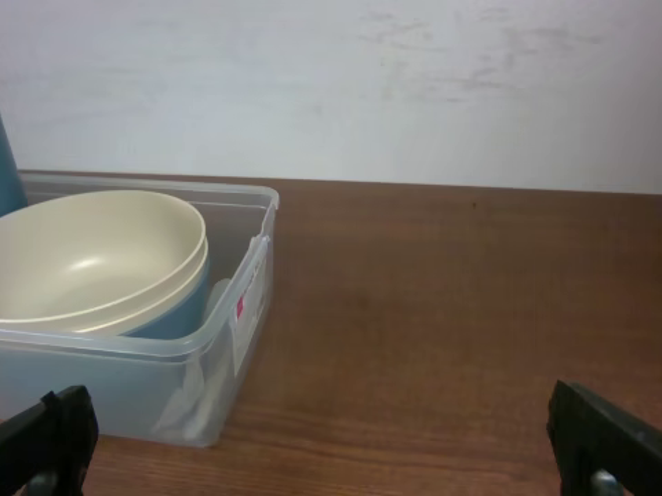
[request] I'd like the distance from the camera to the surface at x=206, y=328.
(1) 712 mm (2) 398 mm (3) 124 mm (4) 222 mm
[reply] 4
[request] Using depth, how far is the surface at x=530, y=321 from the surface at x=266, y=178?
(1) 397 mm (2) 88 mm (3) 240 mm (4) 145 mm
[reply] 1
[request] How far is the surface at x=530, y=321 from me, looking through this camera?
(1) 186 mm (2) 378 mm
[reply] 2
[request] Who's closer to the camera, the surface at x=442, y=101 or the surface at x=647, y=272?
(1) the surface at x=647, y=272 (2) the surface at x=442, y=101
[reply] 1
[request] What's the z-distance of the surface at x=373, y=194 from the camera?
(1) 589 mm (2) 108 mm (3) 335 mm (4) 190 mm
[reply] 1
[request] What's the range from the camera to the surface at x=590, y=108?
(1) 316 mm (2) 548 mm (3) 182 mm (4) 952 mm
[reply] 2
